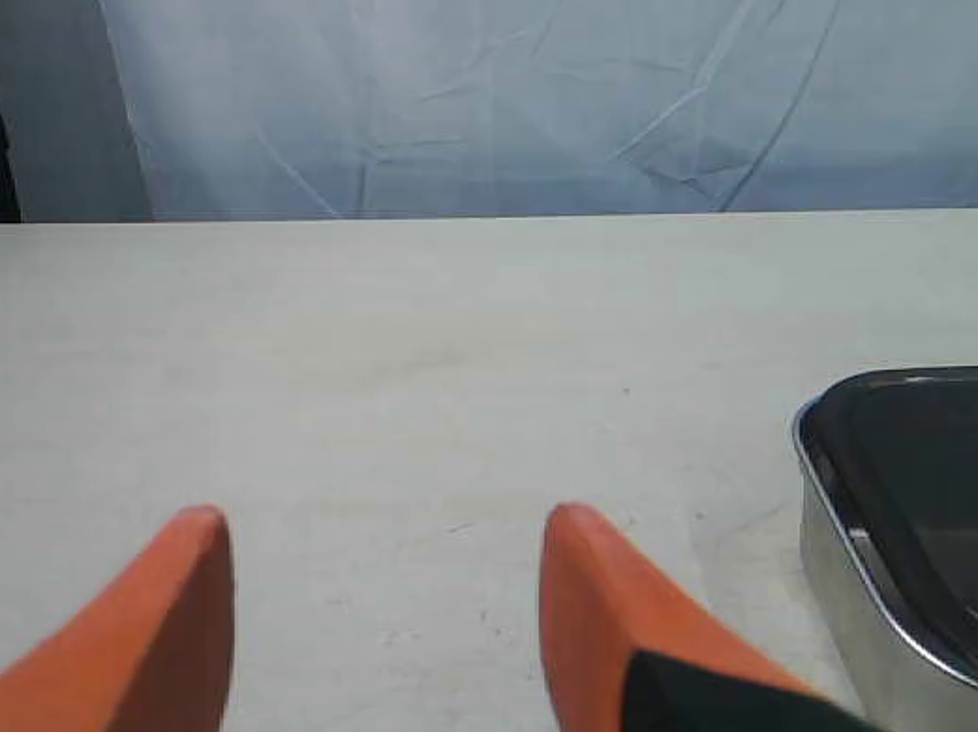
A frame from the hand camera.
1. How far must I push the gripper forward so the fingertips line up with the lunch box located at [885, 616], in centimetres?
11.8
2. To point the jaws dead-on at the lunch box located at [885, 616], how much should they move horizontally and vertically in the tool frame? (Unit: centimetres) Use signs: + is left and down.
-14.2, 9.6
